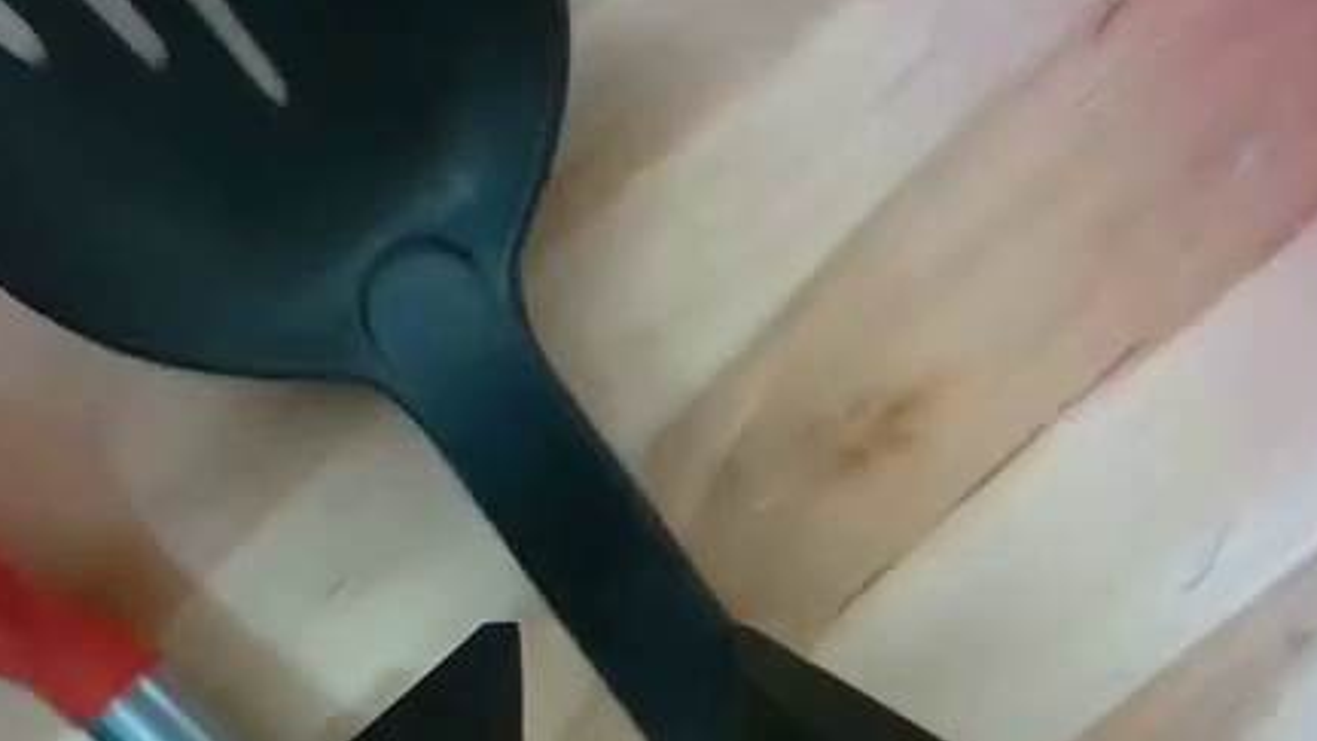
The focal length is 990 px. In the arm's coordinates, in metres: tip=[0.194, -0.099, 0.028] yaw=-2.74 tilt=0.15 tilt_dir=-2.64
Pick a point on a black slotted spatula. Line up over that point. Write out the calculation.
Black slotted spatula: pixel (248, 150)
Spot straight below the gripper: (580, 582)
Offset right in the image ≈ -0.038 m
Offset up in the image ≈ 0.054 m
Image right, in the arm's axes = (cos(yaw), sin(yaw)) = (cos(-2.74), sin(-2.74)) = (-0.920, -0.391)
Image up, in the arm's axes = (-sin(yaw), cos(yaw)) = (0.391, -0.920)
Move = offset right × image right + offset up × image up = -0.038 × (-0.920, -0.391) + 0.054 × (0.391, -0.920) = (0.056, -0.035) m
Goal = tip + move = (0.194, -0.099) + (0.056, -0.035) = (0.250, -0.134) m
Distance to move = √(0.056² + (-0.035)²) = 0.066 m
Already lined up (within 0.02 m)? 0.066 ≥ 0.02, so no
